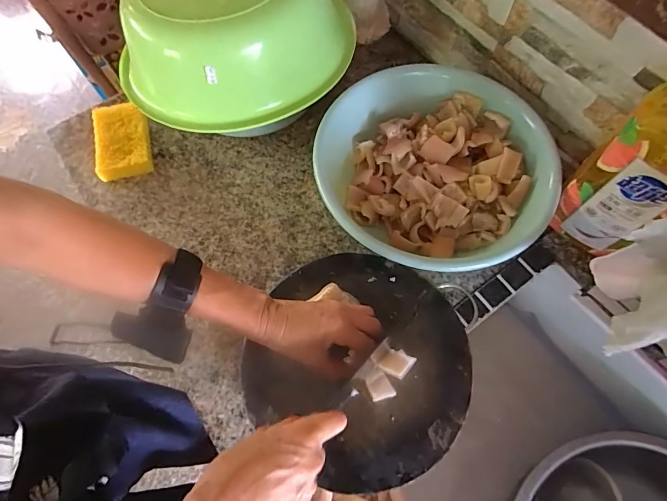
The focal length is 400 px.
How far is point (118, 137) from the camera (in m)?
0.584
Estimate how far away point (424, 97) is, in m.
0.484
